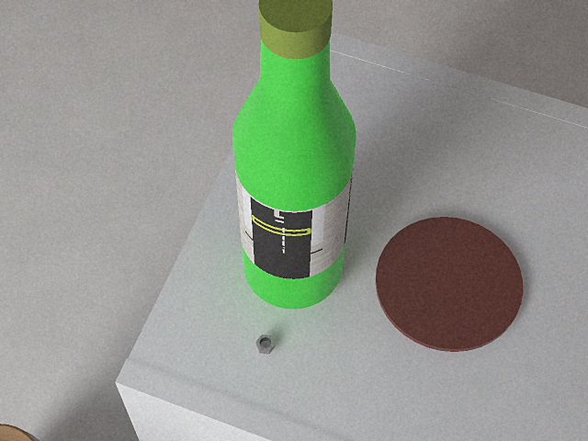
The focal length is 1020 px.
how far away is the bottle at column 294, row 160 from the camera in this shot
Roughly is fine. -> 47 cm.
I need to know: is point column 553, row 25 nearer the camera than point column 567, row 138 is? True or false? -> False.
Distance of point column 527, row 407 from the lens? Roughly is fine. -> 57 cm.
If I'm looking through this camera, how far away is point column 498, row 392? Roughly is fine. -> 57 cm.
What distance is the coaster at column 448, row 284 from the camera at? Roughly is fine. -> 60 cm.
